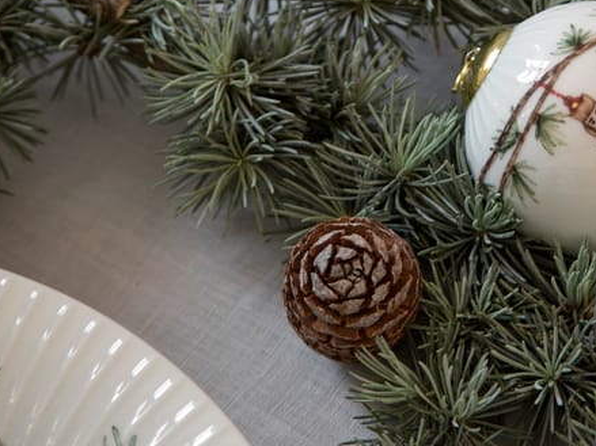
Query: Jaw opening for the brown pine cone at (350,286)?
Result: Around 32mm
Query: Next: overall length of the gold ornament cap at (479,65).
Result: Around 19mm
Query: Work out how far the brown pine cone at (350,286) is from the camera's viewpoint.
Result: Around 462mm
